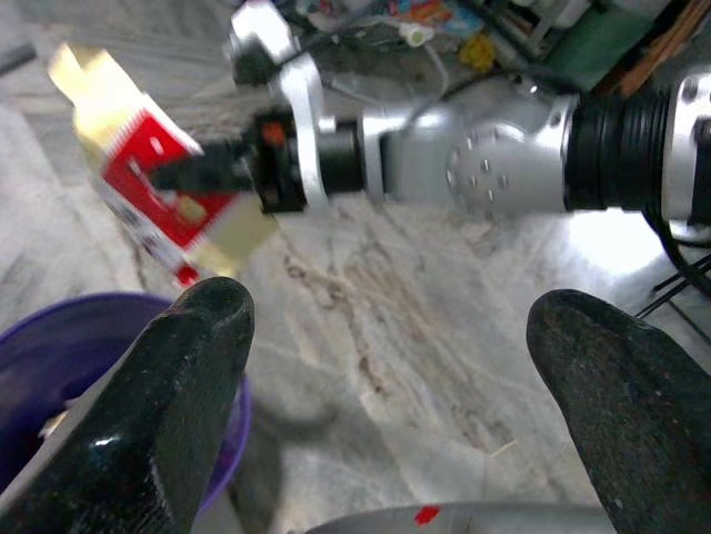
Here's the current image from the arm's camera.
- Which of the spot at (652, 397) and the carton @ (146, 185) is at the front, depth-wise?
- The spot at (652, 397)
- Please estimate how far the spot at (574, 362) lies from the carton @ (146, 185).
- Approx. 30.9 centimetres
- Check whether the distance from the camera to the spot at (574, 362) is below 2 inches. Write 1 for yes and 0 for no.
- 0
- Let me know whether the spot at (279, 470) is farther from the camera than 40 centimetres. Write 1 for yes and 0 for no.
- 1
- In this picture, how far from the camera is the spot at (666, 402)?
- Approx. 6.2 centimetres
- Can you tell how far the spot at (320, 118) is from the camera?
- Approx. 26.1 centimetres
